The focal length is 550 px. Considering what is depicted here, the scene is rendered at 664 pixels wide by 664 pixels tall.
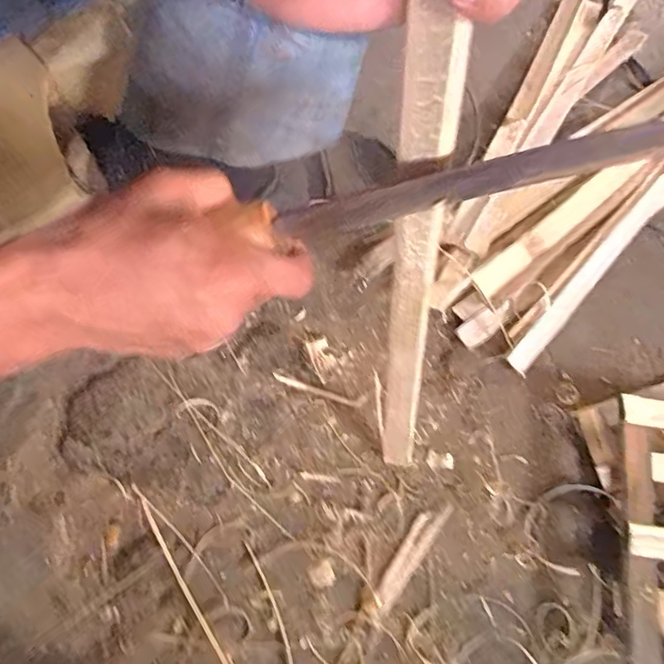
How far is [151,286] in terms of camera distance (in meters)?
0.233

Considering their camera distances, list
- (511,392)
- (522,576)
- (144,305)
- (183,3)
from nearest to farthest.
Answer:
1. (144,305)
2. (183,3)
3. (522,576)
4. (511,392)

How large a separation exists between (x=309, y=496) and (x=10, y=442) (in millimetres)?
259

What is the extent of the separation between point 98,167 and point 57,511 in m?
0.307

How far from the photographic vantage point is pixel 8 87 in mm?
390

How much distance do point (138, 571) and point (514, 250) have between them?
51.1 cm

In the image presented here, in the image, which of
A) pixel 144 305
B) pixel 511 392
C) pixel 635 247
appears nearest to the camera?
pixel 144 305

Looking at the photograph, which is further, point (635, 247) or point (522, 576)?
point (635, 247)

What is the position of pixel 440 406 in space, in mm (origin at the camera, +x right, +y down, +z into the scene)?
(98, 67, 492)

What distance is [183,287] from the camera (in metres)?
0.235

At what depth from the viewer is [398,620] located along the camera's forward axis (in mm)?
438

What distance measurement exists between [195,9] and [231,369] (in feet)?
0.919

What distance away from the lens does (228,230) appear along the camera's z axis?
25.0 cm

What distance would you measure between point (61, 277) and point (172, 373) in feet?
0.891

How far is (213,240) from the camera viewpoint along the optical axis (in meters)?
0.244

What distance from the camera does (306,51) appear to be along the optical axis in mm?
373

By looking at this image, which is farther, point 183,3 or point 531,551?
point 531,551

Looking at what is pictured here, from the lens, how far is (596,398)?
1.619 ft

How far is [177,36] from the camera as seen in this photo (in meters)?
0.370

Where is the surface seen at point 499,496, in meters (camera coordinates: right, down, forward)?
(0.143, 0.141, 0.470)

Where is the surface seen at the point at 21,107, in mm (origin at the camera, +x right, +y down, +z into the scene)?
(-224, -162, 397)

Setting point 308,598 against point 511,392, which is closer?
point 308,598

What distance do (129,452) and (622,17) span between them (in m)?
0.688
